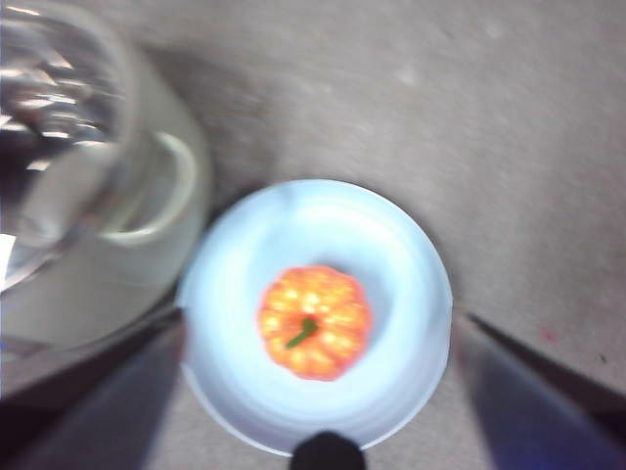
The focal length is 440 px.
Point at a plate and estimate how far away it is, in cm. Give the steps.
Location: (391, 255)
Edges: (303, 181), (326, 429)
Span in pixels = √((326 - 303)² + (429 - 181)²) = 249 px
Real span ≈ 18.6 cm
Depth = focal length · real span / span in pixels = 440 · 18.6 / 249 = 32.9 cm
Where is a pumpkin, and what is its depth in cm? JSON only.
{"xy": [313, 321], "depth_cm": 28.1}
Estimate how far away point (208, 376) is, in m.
0.323
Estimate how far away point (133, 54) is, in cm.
27.9
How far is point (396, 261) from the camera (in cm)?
34.2
